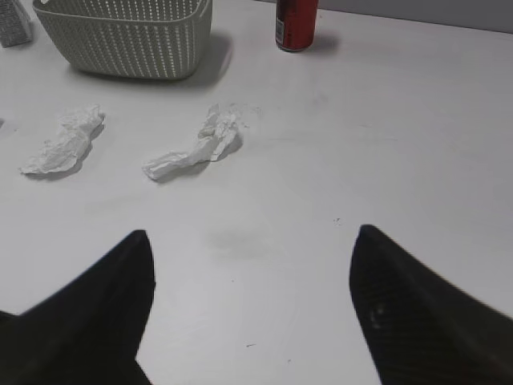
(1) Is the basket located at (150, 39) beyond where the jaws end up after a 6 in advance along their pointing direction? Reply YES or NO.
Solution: YES
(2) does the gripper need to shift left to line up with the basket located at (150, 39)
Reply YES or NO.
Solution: YES
